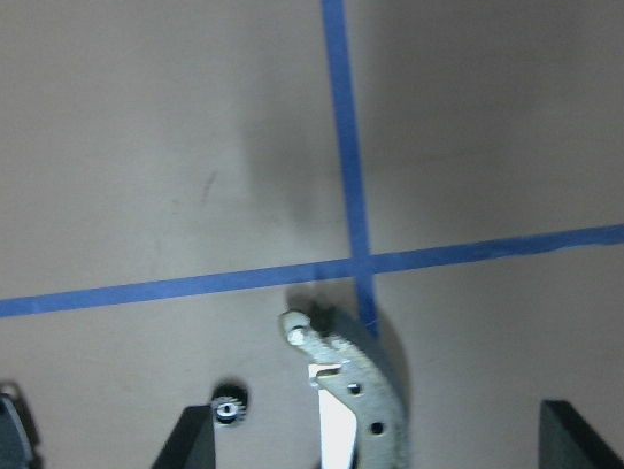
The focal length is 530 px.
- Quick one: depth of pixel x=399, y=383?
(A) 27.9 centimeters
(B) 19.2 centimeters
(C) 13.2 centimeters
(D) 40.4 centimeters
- A
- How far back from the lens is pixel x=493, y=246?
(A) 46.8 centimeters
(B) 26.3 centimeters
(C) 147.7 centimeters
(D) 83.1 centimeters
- B
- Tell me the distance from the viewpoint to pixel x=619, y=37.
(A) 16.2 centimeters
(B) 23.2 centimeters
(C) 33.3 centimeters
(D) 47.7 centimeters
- B
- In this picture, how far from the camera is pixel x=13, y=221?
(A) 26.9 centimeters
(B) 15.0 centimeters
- A
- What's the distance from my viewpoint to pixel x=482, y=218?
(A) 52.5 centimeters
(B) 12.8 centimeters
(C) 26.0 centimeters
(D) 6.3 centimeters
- C
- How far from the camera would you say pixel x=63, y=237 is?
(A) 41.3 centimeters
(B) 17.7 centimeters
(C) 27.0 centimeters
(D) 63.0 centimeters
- C
